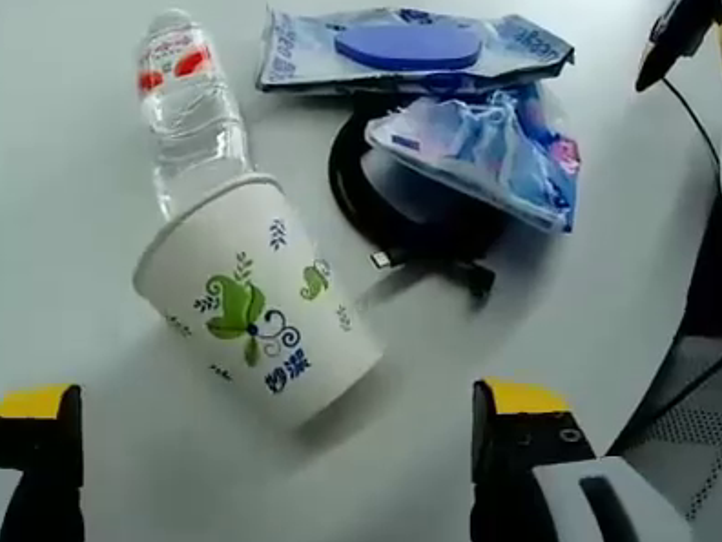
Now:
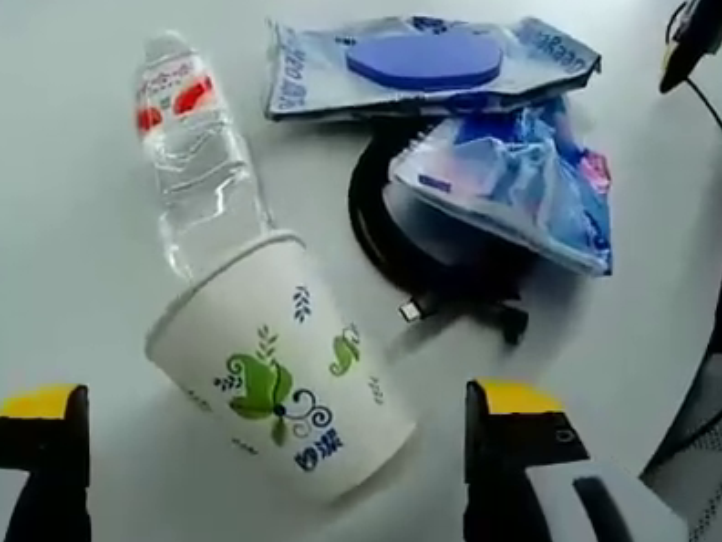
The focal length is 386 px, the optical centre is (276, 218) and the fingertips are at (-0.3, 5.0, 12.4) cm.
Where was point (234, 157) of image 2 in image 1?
[226, 114]
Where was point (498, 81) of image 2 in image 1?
[475, 67]
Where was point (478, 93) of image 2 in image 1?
[453, 74]
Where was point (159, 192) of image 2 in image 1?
[155, 151]
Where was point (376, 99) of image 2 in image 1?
[358, 75]
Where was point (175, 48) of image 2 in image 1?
[179, 22]
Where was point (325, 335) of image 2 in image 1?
[298, 264]
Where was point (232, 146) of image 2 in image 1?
[225, 106]
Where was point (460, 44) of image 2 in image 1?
[443, 35]
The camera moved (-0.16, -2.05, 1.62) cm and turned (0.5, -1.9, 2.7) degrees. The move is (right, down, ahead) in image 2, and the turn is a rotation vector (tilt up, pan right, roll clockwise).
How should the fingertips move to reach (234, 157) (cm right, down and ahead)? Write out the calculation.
In image 1: (226, 114)
Lens distortion: small
With the camera's turn undone = (226, 114) rotated by (-0.5, 1.9, -2.7) degrees = (234, 120)
Disparity in y = 120 - 157 = -37 px
Pixels from centre = 120 - 218 = -98 px
Depth = (focal length · move down - pixels from centre · move ahead) / disparity = (386 · (-2.05) - (-98) · 1.62) / (-37) = (-791.3 - (-158.76)) / (-37) = -632.54 / (-37) = 17.1 cm
Right of the camera = (x - centre x) · depth / focal length = (234 - 276) · 17.1 / 386 = -1.9 cm
Down from the camera = (y - centre y) · depth / focal length = (157 - 218) · 17.1 / 386 = -2.7 cm
From the fingertips = (right, down, depth) - fingertips = (-1.9, -2.7, 17.1) - (-0.3, 5.0, 12.4) = (-1.6, -7.7, 4.7) cm
Between the fingers? no
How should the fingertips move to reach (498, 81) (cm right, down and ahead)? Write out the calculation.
In image 1: (475, 67)
Lens distortion: too large to triangulate
Depth by eye ≈ 18.8 cm
Right of the camera ≈ 12.9 cm
Down from the camera ≈ -8.0 cm
From the fingertips = (right, down, depth) - fingertips = (12.9, -8.0, 18.8) - (-0.3, 5.0, 12.4) = (13.2, -13.0, 6.4) cm
Between the fingers? no
